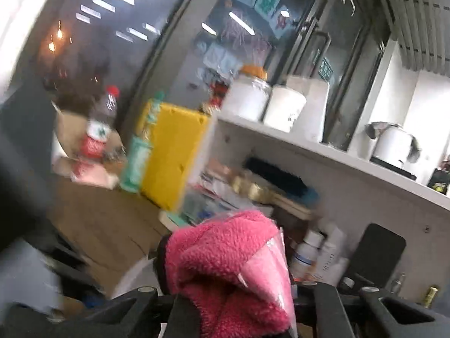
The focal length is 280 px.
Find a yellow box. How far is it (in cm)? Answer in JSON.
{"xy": [179, 129], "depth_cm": 56.3}
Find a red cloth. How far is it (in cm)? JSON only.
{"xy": [207, 255], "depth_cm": 8.2}
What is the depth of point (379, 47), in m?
2.351
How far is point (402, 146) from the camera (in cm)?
239.4
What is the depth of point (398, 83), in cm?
272.1
